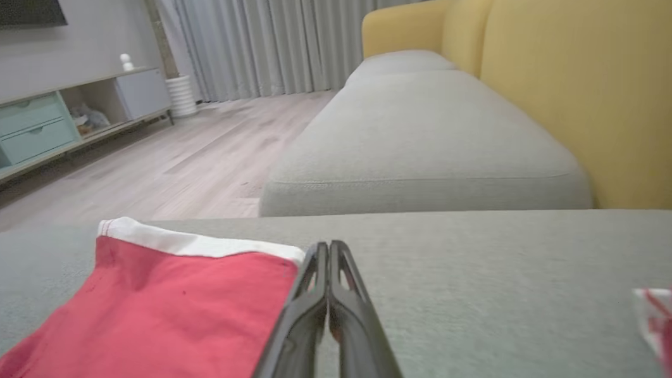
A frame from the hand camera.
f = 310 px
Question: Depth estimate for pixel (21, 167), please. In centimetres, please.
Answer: 161 cm

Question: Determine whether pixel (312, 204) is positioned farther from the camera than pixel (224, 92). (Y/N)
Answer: N

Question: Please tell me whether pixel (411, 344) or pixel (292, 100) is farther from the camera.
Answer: pixel (292, 100)

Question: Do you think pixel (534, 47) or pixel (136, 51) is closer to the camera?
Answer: pixel (534, 47)

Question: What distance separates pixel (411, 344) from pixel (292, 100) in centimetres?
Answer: 325 cm

